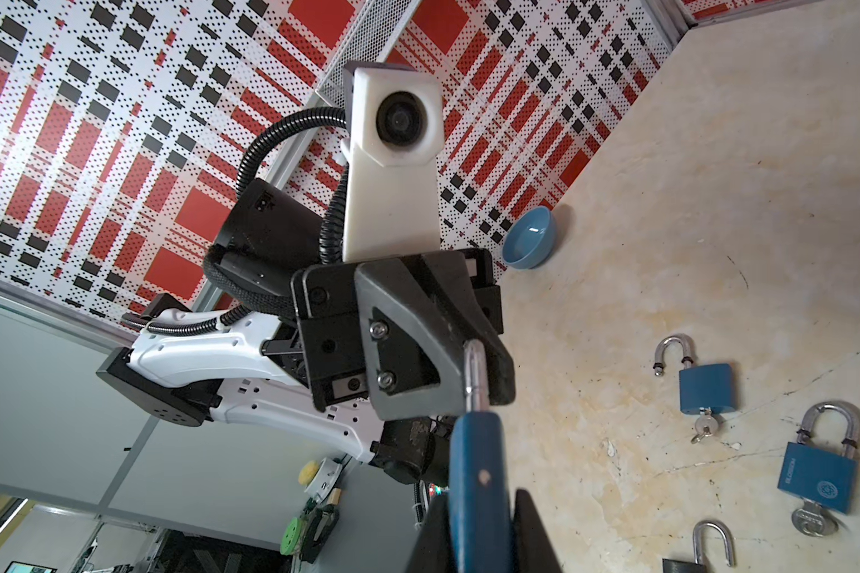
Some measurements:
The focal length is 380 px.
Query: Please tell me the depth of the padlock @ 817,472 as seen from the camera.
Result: 26.1 cm
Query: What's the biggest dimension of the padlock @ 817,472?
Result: 7.3 cm
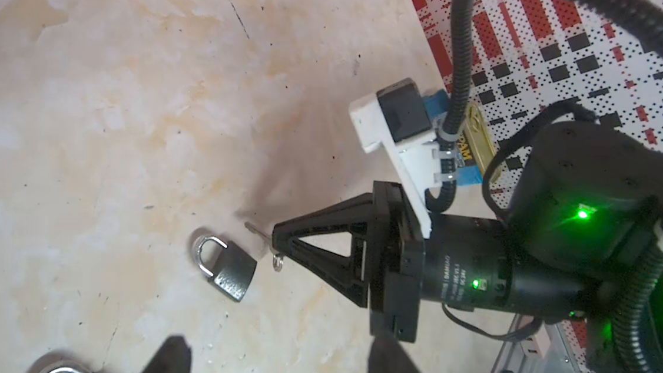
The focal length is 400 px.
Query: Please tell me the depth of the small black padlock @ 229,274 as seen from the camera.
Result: 29.1 cm
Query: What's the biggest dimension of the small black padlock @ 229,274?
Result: 4.8 cm
